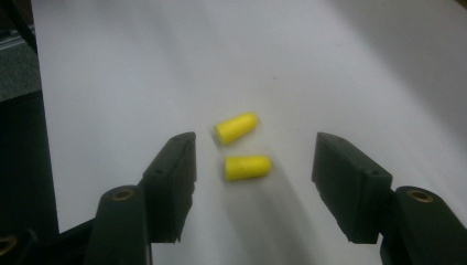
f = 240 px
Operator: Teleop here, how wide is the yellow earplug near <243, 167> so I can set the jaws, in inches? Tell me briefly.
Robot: The real width of the yellow earplug near <243, 167> is roughly 0.4 in.
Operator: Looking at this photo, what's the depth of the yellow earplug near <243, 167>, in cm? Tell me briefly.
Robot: In this image, the depth of the yellow earplug near <243, 167> is roughly 12.1 cm.
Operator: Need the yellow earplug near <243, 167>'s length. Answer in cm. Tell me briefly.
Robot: At full length, the yellow earplug near <243, 167> measures close to 2.3 cm.
